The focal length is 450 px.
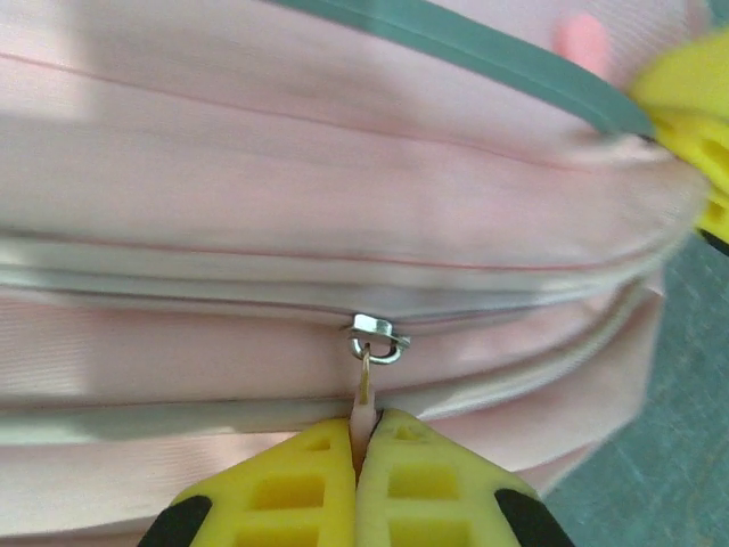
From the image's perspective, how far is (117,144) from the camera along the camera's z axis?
83 millimetres

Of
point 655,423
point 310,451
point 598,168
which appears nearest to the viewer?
point 310,451

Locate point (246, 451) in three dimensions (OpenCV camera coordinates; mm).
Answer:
(-25, 40, 100)

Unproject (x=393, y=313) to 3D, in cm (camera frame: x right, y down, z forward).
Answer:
(0.8, 0.9, 10.5)

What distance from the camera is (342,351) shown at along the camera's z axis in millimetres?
103

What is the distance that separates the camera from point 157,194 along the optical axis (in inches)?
3.31

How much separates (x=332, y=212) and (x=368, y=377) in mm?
36

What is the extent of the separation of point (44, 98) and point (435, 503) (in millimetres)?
95

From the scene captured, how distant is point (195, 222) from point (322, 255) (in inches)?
1.04

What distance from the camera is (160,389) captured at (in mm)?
95

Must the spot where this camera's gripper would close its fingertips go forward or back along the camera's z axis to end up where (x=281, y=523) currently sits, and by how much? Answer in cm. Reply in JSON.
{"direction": "back", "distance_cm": 3.4}

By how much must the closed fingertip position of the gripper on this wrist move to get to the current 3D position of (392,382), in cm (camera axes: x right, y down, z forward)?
(0.7, -0.8, 1.6)

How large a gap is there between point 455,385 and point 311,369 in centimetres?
3.9

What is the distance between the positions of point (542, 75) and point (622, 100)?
0.023 m

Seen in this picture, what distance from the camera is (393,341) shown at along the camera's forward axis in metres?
0.103

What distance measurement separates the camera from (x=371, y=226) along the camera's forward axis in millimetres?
98

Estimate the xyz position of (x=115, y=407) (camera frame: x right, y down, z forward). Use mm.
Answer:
(-51, 28, 94)

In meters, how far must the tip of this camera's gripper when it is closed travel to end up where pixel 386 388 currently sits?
0.019

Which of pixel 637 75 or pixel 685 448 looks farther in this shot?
pixel 685 448

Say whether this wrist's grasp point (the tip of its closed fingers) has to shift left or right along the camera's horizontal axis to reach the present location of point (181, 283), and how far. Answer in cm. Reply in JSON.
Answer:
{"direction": "left", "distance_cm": 3.7}

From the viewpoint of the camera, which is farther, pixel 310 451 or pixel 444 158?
pixel 444 158

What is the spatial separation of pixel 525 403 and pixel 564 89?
0.086 meters

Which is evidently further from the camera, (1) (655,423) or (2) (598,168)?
(1) (655,423)

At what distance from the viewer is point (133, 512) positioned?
10.0 centimetres

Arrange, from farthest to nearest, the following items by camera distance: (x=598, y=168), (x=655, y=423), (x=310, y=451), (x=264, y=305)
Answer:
(x=655, y=423)
(x=598, y=168)
(x=264, y=305)
(x=310, y=451)

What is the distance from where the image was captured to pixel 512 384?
0.119 m

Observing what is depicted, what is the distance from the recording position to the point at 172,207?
8.5cm
